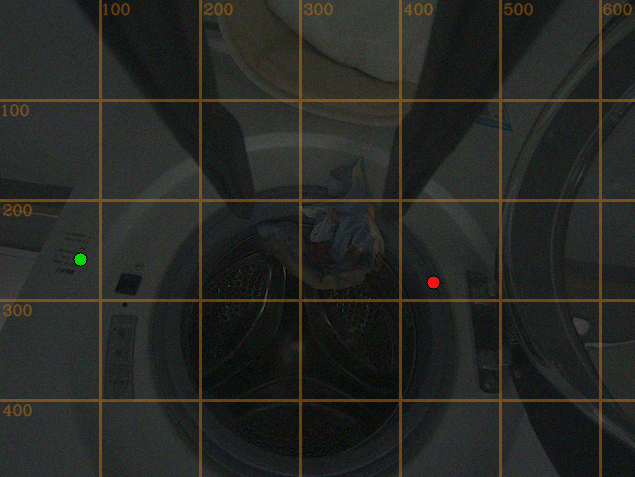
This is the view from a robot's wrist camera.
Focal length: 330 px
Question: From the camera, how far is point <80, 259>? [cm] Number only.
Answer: 33.3

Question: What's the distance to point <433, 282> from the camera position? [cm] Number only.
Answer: 40.2

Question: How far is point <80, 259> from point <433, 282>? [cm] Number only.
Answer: 39.9

